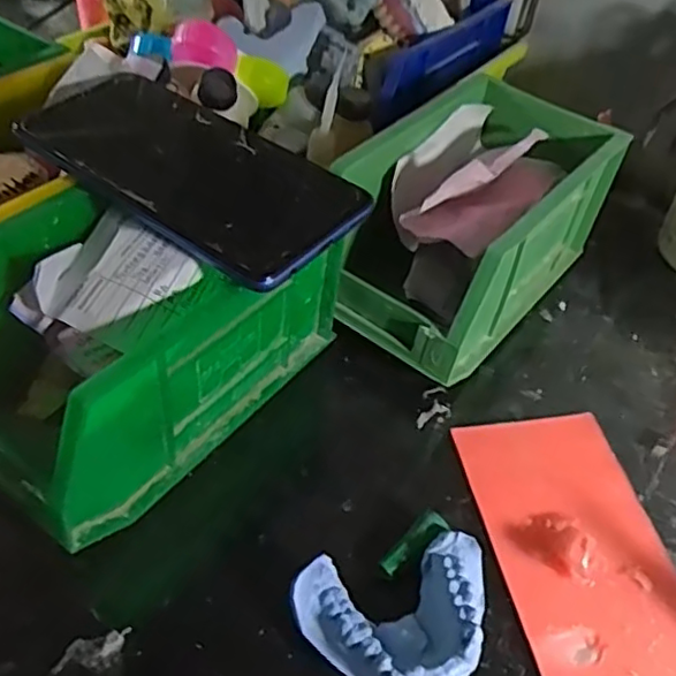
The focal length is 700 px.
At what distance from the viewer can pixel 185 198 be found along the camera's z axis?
0.286 metres

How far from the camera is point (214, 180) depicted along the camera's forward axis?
11.53 inches

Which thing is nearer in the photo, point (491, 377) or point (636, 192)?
point (491, 377)

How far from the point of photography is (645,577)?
0.295 metres

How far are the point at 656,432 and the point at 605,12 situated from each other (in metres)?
0.310

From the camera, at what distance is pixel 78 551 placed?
268mm

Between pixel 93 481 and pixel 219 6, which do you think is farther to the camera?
pixel 219 6

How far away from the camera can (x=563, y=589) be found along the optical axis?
288mm

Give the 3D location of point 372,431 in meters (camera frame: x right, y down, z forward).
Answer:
(0.017, 0.045, 0.338)

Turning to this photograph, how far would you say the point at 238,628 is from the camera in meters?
0.267

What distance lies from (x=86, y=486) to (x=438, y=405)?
0.171 metres

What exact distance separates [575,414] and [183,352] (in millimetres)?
202

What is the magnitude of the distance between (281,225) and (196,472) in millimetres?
119

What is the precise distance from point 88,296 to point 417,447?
0.540ft

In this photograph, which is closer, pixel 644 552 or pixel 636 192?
pixel 644 552

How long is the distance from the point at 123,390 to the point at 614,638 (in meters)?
0.212

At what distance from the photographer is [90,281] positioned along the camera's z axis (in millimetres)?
277

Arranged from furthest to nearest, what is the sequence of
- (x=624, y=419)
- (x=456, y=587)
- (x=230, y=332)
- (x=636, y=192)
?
(x=636, y=192) → (x=624, y=419) → (x=230, y=332) → (x=456, y=587)

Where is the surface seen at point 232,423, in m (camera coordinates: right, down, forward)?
(-0.049, 0.040, 0.325)

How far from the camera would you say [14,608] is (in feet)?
0.863

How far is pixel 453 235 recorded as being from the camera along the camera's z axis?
36.0 cm

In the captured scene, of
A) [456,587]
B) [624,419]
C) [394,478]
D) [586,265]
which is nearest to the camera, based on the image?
[456,587]

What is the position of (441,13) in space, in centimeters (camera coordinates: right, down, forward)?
(6.8, -21.4, 45.8)
